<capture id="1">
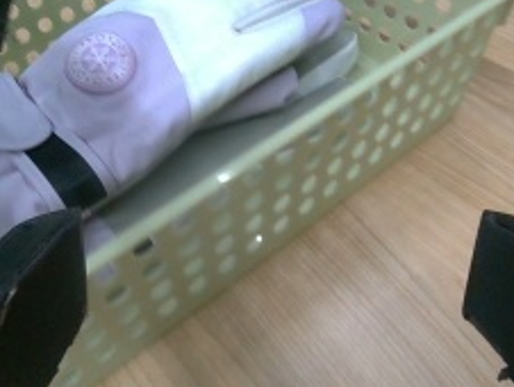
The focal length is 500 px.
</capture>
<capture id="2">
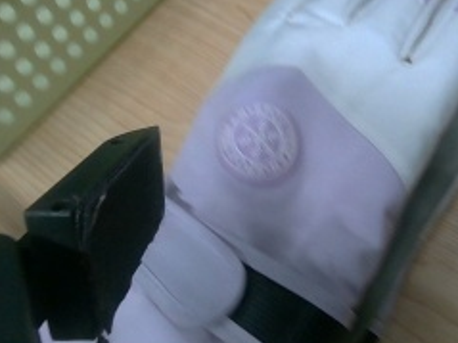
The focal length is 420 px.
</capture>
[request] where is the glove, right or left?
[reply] right
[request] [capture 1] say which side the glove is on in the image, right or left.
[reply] left
